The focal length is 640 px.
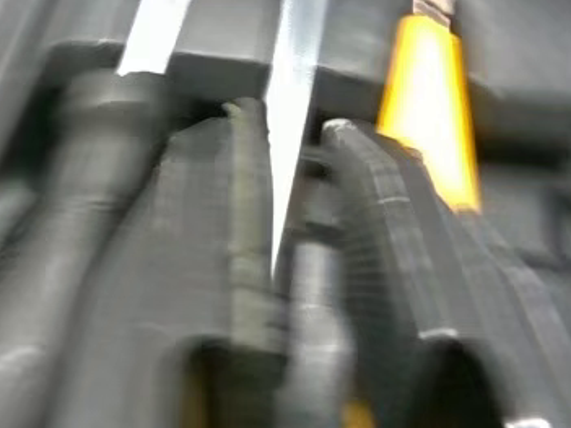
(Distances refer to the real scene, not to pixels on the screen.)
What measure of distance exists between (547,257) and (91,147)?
0.220 ft

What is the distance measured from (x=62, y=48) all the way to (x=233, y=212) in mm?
51

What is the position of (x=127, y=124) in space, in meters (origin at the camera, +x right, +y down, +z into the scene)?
(-0.023, -0.013, 0.091)

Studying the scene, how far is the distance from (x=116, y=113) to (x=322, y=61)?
0.113 feet

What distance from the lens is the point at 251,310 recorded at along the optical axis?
63 mm

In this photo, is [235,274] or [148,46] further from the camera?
[148,46]

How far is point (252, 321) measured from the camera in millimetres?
63

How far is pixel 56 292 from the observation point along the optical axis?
6.5 centimetres

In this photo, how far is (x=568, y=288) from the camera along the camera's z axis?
0.09 meters

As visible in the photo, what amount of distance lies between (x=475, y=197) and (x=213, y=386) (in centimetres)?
5.4

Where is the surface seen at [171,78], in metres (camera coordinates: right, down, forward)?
(-0.018, -0.022, 0.101)

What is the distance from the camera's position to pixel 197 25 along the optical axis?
0.346 feet

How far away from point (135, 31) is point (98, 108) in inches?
0.73

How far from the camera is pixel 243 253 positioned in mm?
67

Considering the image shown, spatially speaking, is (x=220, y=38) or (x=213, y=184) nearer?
(x=213, y=184)

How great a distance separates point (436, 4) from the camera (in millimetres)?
111

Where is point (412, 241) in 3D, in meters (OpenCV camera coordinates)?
(0.013, 0.003, 0.067)

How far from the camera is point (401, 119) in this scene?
0.10 m

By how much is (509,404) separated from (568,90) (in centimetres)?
6.6

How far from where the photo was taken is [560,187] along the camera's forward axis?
0.10 m

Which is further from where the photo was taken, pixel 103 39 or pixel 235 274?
pixel 103 39
